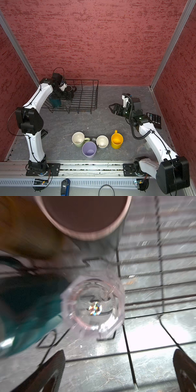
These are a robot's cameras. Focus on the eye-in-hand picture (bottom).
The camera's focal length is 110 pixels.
Can you tell how far the spot at (x=49, y=298) is from the camera?
A: 14.9 centimetres
B: 26.8 centimetres

A

Where along the depth axis is the spot at (x=147, y=229), counting from the camera?
A: 19.7 centimetres
B: 9.1 centimetres
C: 42.7 centimetres
D: 92.4 centimetres

A

What's the distance from my viewpoint to the spot at (x=120, y=357)?
A: 41.4 centimetres
B: 15.2 centimetres
C: 25.0 centimetres

C

How far back from the lens is the spot at (x=186, y=240)?
A: 19.0 centimetres
B: 28.9 centimetres
C: 67.3 centimetres
D: 44.1 centimetres

A

What is the range offset of the spot at (x=99, y=368) behind the spot at (x=50, y=308)?
A: 1.9 centimetres
B: 3.5 centimetres
C: 6.4 centimetres
D: 11.7 centimetres

D

Distance from camera to the spot at (x=151, y=240): does it exceed 10 centimetres?
A: No
B: Yes

B

